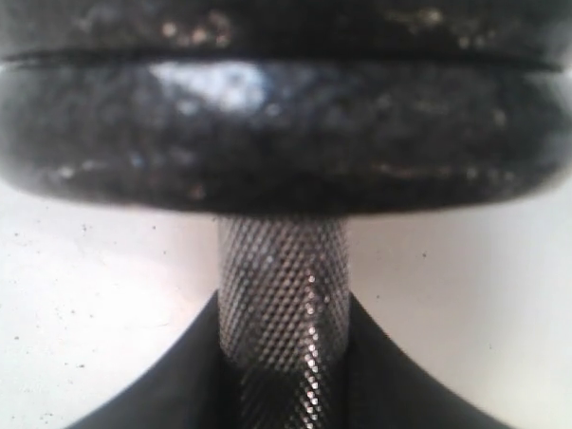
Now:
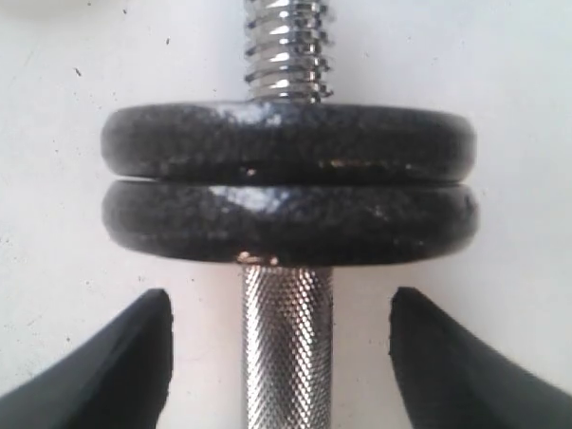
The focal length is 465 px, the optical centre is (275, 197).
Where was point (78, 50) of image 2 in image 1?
out of view
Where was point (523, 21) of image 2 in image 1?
out of view
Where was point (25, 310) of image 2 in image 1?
out of view
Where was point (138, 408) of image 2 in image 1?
on the gripper
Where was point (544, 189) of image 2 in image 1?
out of view
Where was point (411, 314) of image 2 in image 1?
on the gripper
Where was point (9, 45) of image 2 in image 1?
out of view
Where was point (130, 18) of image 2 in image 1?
out of view
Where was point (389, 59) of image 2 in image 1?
out of view
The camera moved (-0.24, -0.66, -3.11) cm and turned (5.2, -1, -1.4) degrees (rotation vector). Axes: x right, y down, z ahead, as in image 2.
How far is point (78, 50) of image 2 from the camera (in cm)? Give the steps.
Match in image 1: out of view, so can't triangulate
Depth ~ 16.2 cm
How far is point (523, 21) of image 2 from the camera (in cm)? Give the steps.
Match in image 1: out of view, so can't triangulate
Depth ~ 16.8 cm
